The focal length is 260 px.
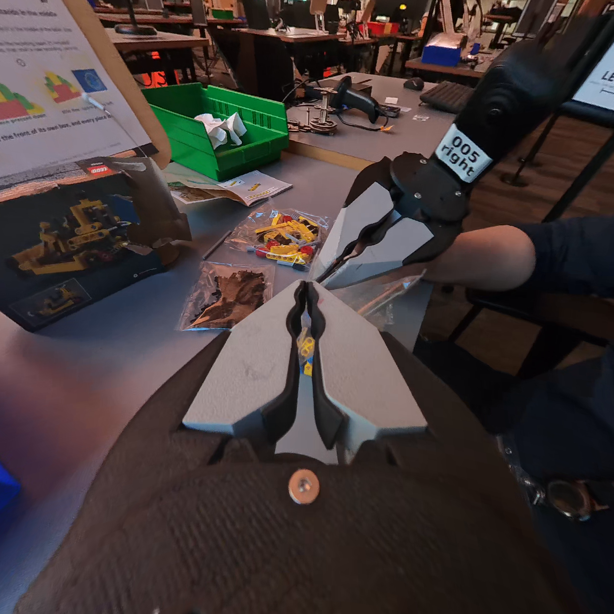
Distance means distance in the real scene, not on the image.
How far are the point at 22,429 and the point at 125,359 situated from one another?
81 mm

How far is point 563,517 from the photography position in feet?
0.679

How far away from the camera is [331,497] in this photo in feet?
0.159

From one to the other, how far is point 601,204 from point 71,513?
3.500 m

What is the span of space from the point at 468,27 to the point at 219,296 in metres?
3.950

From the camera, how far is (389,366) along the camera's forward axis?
8.1 centimetres

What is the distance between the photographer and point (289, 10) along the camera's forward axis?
9.174ft

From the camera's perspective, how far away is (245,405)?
0.069 meters

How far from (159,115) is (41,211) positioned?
1.285 ft

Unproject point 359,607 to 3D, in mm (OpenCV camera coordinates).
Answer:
(8, 43, 37)

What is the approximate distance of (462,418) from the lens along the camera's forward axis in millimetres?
66

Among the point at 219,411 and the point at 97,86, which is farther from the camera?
the point at 97,86

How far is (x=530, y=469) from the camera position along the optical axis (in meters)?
0.240

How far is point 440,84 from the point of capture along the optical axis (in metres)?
1.059

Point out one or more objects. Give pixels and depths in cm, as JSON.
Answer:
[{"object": "green bin", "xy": [226, 133], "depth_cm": 62.8}, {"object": "instruction board", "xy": [50, 83], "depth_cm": 30.6}, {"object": "opened Lego box", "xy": [66, 239], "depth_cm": 23.7}, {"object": "booklet", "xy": [252, 189], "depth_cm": 49.1}, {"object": "black axle", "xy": [217, 244], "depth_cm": 37.0}, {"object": "bag", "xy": [375, 299], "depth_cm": 27.7}]

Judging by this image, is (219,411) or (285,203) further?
(285,203)

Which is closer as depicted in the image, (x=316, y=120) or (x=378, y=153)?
(x=378, y=153)

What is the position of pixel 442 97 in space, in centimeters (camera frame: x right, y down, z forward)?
(48.3, -74.9, 92.1)
